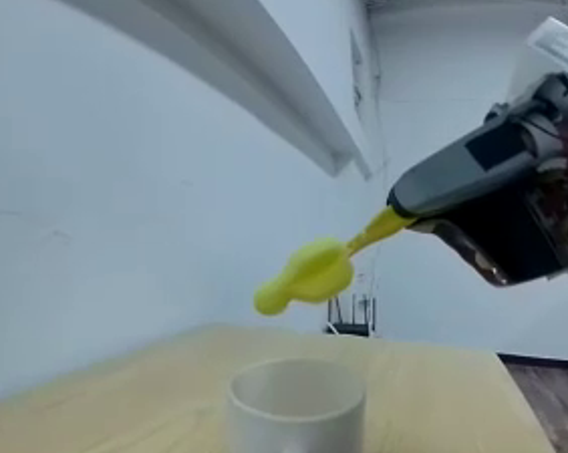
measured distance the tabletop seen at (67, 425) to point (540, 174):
0.44 m
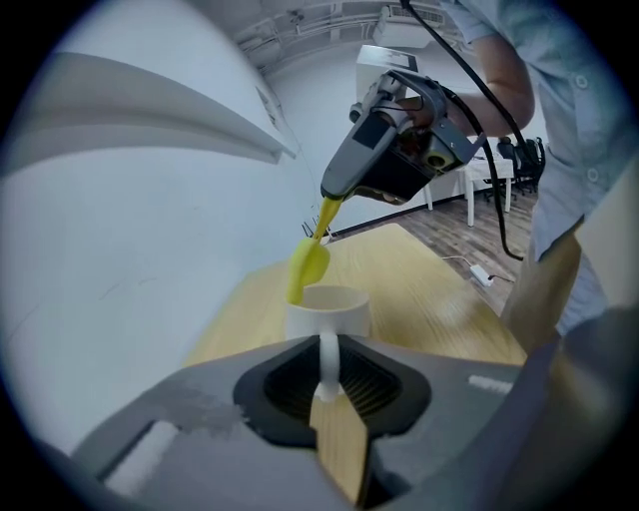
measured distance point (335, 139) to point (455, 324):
2.45 m
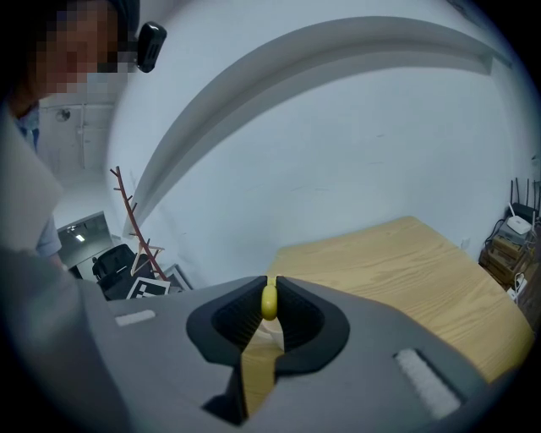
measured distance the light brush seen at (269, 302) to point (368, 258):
0.36 m
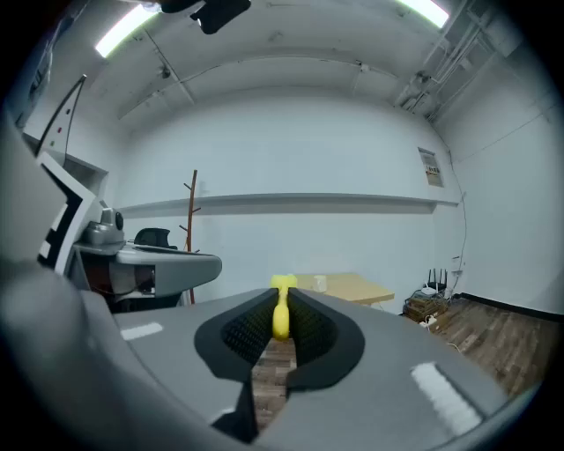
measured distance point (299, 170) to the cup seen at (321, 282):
0.94 m
